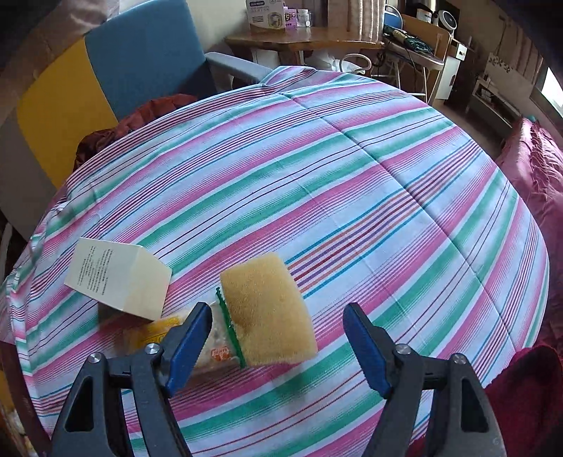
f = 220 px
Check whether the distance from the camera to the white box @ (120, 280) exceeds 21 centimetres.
No.

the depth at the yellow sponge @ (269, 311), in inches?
Estimated at 4.7 inches.

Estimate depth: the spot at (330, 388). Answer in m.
It's 0.125 metres away.

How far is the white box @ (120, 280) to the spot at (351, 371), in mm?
About 179 millimetres.

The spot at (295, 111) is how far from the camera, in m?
It's 0.270 metres away.

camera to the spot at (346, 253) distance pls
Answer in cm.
About 17.3 centimetres.

